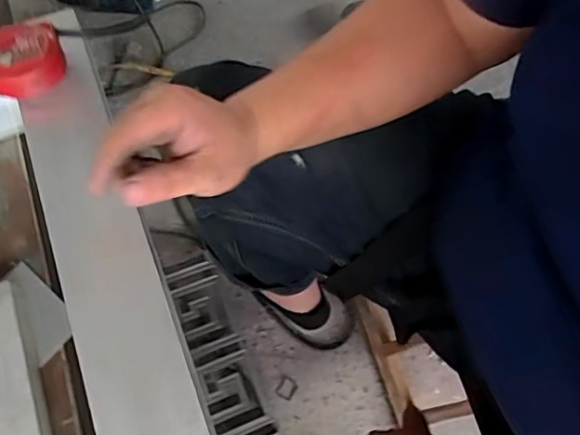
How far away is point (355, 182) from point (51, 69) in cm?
27.5

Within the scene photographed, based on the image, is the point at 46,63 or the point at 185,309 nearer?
the point at 46,63

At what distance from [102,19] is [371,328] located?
0.844m

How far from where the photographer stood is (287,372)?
0.860 meters

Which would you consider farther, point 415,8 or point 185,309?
point 185,309

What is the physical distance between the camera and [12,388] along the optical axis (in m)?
0.382

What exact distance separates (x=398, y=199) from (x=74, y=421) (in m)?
0.321

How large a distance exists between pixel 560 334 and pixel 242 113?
0.770 feet

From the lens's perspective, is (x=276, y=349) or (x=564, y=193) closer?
(x=564, y=193)

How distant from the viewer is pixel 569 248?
29.2 cm

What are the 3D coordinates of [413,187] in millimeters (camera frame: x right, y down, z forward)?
(104, -27, 462)

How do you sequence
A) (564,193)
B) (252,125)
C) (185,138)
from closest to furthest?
(564,193) < (185,138) < (252,125)

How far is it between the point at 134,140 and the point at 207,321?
1.944ft

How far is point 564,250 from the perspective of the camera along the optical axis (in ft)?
0.970

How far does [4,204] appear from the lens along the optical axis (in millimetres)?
456

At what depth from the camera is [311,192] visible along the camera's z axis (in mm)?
476

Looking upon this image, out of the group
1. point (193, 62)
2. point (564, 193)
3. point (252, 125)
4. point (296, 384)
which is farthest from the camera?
point (193, 62)

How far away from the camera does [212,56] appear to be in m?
1.119

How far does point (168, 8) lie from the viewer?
111.3cm

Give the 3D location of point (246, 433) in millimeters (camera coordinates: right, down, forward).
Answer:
(-68, 319, 812)

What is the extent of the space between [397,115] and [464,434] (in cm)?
60.5

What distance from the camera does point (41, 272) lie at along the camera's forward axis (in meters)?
0.443

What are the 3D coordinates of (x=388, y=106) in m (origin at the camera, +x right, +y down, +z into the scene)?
(0.079, -0.091, 0.430)
